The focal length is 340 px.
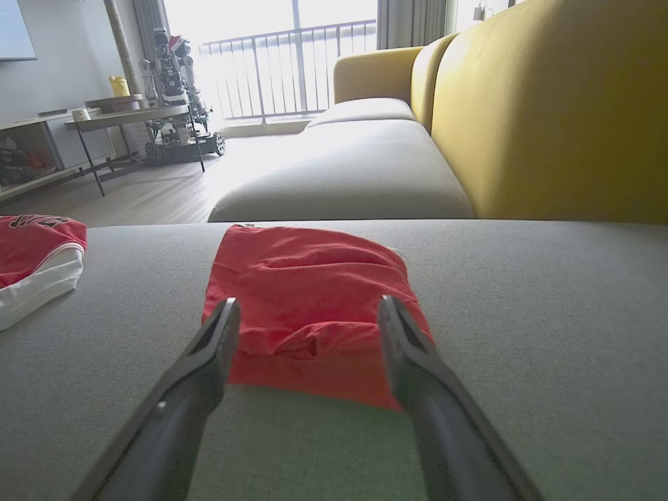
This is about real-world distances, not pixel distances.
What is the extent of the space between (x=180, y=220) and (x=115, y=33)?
2475 millimetres

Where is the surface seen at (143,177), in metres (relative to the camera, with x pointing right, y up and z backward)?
(-1.500, 0.582, -2.625)

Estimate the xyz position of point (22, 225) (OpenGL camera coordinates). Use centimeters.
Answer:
(-44.2, 3.8, -44.5)

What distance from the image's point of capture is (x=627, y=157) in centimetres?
54.2

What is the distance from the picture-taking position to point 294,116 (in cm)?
408.8

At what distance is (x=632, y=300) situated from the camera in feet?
1.001

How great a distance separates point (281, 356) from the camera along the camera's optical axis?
0.208 meters

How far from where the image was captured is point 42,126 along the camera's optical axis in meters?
2.147

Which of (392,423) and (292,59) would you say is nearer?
(392,423)

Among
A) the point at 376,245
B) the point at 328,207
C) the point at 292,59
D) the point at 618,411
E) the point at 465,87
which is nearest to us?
the point at 618,411

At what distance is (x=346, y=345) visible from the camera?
0.647 ft

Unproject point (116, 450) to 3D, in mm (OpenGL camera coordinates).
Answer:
(-39, -36, -55)

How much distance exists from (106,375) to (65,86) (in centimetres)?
352.9

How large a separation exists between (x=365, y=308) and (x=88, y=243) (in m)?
0.487

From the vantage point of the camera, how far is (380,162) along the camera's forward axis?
0.853 metres

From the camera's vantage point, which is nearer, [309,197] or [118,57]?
[309,197]

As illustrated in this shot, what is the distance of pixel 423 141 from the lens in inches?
44.70

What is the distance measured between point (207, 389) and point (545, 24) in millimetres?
673

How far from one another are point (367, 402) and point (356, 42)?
4162mm

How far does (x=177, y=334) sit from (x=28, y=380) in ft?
0.418

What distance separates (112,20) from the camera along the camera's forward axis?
294.7 cm

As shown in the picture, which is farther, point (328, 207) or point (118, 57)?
point (118, 57)

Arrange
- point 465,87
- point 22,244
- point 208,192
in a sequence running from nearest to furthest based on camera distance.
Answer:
1. point 22,244
2. point 465,87
3. point 208,192
